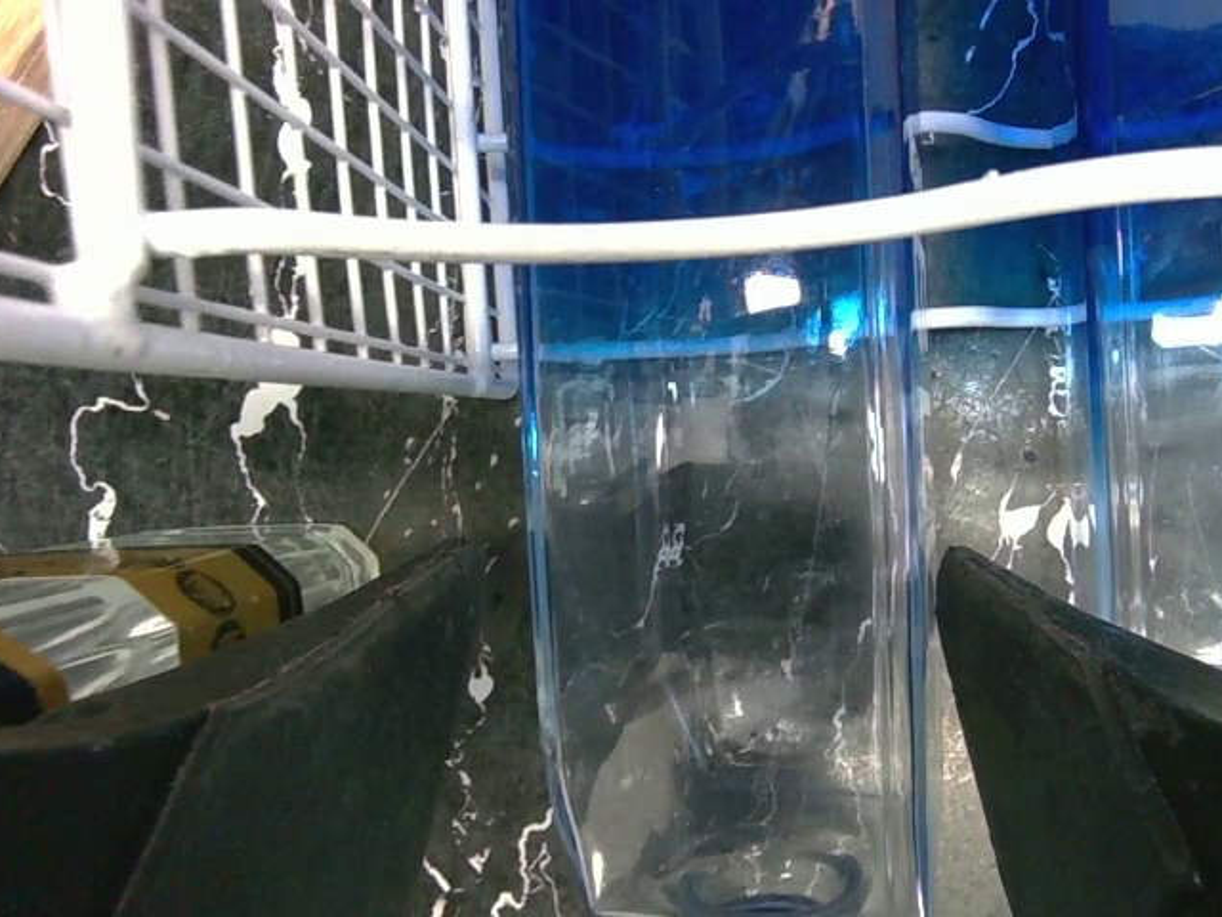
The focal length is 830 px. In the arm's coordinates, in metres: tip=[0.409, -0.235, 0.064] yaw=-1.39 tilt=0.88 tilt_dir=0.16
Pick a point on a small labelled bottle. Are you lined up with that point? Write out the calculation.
Small labelled bottle: at (63, 621)
Going straight down, the gripper lands at: (705, 543)
Error right in the picture: about -0.081 m
Error up in the picture: about -0.002 m
Picture right, in the arm's axes = (cos(yaw), sin(yaw)) = (cos(-1.39), sin(-1.39)) = (0.180, -0.984)
Picture up, in the arm's axes = (-sin(yaw), cos(yaw)) = (0.984, 0.180)
Move = error right * picture right + error up * picture up = -0.081 * (0.180, -0.984) + (-0.002) * (0.984, 0.180) = (-0.017, 0.079) m
Target = tip + move = (0.409, -0.235) + (-0.017, 0.079) = (0.392, -0.156) m
Distance to move = sqrt((-0.017)^2 + 0.079^2) = 0.081 m
Lined up (within 0.02 m)? 0.081 >= 0.02, so no
